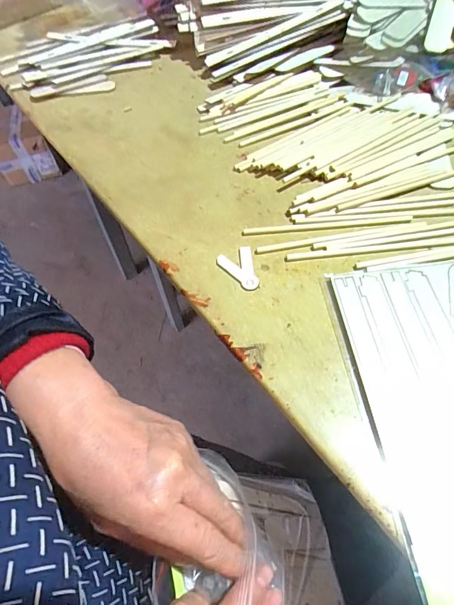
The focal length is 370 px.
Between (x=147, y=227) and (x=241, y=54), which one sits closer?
(x=147, y=227)

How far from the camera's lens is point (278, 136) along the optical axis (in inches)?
16.24

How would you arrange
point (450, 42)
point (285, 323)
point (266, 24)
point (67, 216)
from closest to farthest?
point (285, 323), point (450, 42), point (266, 24), point (67, 216)

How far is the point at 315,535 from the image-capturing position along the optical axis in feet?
1.24

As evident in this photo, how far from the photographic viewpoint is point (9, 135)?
4.581ft

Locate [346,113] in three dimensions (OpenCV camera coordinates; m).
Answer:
(0.137, -0.217, 0.429)

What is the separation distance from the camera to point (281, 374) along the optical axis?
259 millimetres

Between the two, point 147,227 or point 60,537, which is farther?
point 147,227

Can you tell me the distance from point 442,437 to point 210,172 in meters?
0.31

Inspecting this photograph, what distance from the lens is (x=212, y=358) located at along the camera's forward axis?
1.03 m

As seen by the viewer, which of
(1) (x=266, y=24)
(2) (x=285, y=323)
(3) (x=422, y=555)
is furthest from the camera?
(1) (x=266, y=24)

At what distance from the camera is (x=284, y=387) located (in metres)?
0.25

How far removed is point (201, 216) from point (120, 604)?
12.15 inches

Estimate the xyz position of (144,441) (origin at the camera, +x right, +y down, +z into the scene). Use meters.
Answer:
(-0.051, 0.087, 0.233)

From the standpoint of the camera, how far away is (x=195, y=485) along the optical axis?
0.760 feet

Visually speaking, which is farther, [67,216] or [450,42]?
[67,216]

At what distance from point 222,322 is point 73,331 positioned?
0.366 feet

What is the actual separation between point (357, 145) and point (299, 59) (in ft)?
0.68

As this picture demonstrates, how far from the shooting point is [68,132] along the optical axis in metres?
0.46

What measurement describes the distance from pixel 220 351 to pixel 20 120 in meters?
1.15

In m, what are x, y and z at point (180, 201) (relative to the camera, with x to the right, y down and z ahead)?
(-0.046, -0.100, 0.371)

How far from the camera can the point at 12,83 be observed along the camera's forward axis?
0.52m

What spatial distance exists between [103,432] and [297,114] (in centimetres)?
39.4
